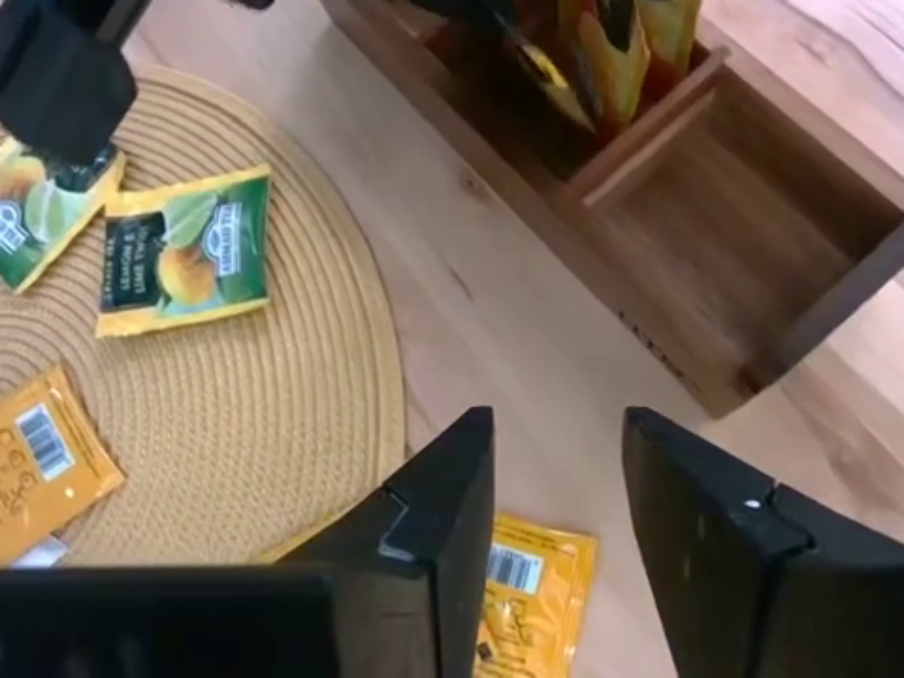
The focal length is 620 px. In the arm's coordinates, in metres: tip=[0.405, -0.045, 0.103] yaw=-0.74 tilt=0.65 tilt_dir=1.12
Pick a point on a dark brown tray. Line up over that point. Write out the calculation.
Dark brown tray: pixel (705, 208)
Spot straight below the gripper: (610, 473)
Offset right in the image ≈ 0.038 m
Offset up in the image ≈ 0.094 m
Image right, in the arm's axes = (cos(yaw), sin(yaw)) = (cos(-0.74), sin(-0.74)) = (0.738, -0.674)
Image up, in the arm's axes = (-sin(yaw), cos(yaw)) = (0.674, 0.738)
Move = offset right × image right + offset up × image up = 0.038 × (0.738, -0.674) + 0.094 × (0.674, 0.738) = (0.091, 0.044) m
Goal = tip + move = (0.405, -0.045) + (0.091, 0.044) = (0.496, -0.001) m
Length of the move = √(0.091² + 0.044²) = 0.101 m
Already lined up (within 0.02 m)? 0.101 ≥ 0.02, so no
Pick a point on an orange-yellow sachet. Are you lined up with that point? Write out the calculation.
Orange-yellow sachet: pixel (526, 584)
Spot straight below the gripper: (610, 473)
Offset right in the image ≈ -0.029 m
Offset up in the image ≈ -0.037 m
Image right, in the arm's axes = (cos(yaw), sin(yaw)) = (cos(-0.74), sin(-0.74)) = (0.738, -0.674)
Image up, in the arm's axes = (-sin(yaw), cos(yaw)) = (0.674, 0.738)
Move = offset right × image right + offset up × image up = -0.029 × (0.738, -0.674) + (-0.037) × (0.674, 0.738) = (-0.046, -0.008) m
Goal = tip + move = (0.405, -0.045) + (-0.046, -0.008) = (0.359, -0.053) m
Length of the move = √((-0.046)² + (-0.008)²) = 0.047 m
Lined up (within 0.02 m)? 0.047 ≥ 0.02, so no
